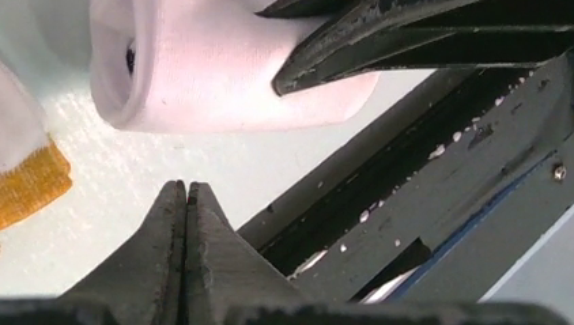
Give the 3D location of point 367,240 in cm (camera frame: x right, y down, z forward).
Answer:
(3.7, 3.7, 29.3)

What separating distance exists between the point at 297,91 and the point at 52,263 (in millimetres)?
101

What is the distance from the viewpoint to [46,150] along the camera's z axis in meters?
0.154

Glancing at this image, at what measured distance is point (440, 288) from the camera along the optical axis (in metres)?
0.343

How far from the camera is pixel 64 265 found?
0.640 feet

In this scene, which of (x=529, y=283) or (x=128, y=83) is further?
(x=529, y=283)

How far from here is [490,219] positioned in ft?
1.154

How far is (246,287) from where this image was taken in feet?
0.272

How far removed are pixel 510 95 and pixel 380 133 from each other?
9.0cm

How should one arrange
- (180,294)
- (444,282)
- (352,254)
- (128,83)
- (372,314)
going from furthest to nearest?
(444,282)
(352,254)
(128,83)
(180,294)
(372,314)

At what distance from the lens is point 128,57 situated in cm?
15.2

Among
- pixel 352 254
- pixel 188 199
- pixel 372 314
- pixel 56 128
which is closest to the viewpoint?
pixel 372 314

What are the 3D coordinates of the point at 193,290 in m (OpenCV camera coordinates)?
(-0.013, 0.018, 0.081)

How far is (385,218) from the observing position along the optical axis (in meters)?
0.296

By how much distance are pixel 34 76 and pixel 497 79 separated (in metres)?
0.244

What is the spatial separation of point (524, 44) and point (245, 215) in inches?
4.73

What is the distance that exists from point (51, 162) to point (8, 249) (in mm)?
45

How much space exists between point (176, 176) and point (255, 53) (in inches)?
2.80

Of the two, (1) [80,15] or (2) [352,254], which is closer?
(1) [80,15]

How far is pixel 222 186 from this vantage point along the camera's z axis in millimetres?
228

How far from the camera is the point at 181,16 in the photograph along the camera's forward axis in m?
0.146

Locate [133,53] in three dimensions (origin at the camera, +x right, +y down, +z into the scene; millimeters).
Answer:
(-41, -29, 150)

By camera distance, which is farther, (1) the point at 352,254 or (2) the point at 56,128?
(1) the point at 352,254
